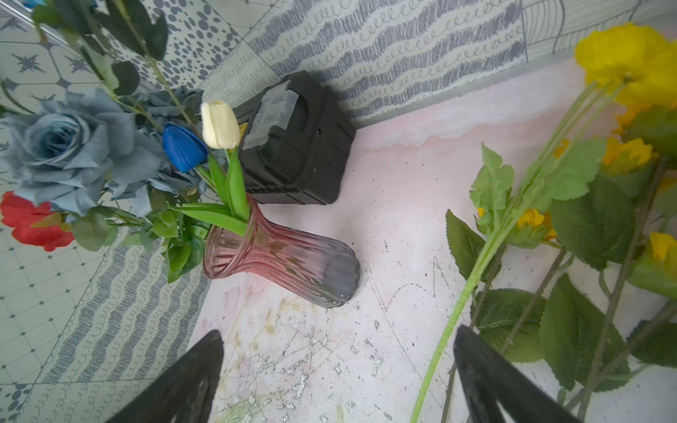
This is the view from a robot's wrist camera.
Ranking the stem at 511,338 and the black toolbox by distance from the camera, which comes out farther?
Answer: The black toolbox.
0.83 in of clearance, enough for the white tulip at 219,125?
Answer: No.
